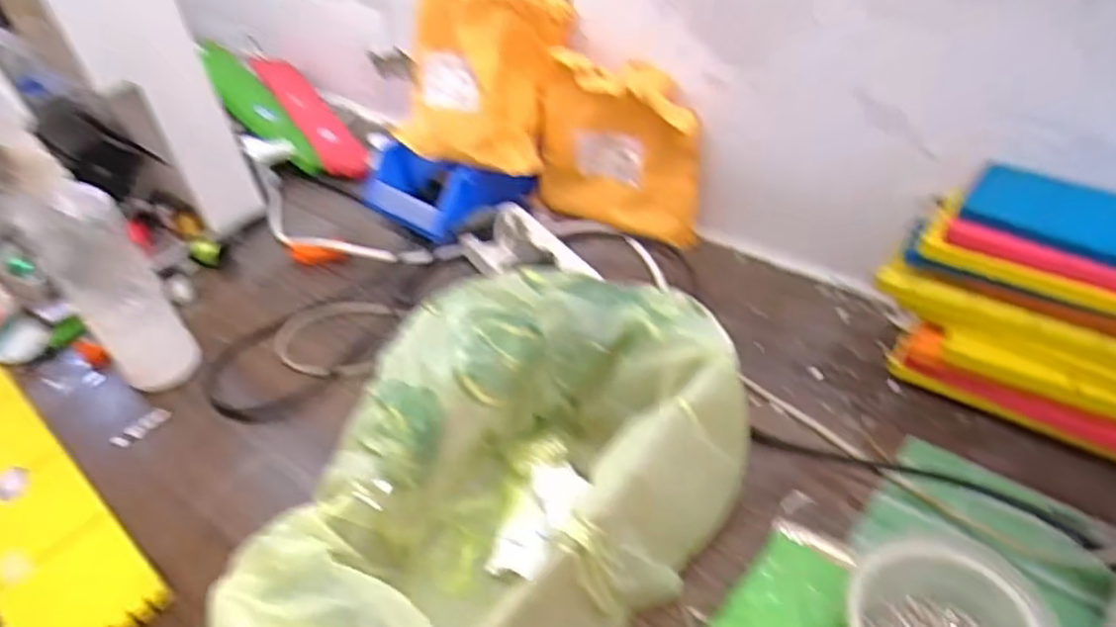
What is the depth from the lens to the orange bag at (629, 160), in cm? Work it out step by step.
Opposite edges: (638, 61), (638, 235)
True span across the line of sight ≈ 17.0 cm
Apparent span = 235 - 61 = 174 px
Focal length ≈ 700 px
Depth = focal length · true span / apparent span = 700 · 17.0 / 174 = 68.4 cm
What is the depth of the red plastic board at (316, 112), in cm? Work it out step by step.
Opposite edges: (258, 57), (361, 178)
True span across the line of sight ≈ 21.4 cm
Apparent span = √((361 - 258)² + (178 - 57)²) = 159 px
Depth = focal length · true span / apparent span = 700 · 21.4 / 159 = 94.2 cm
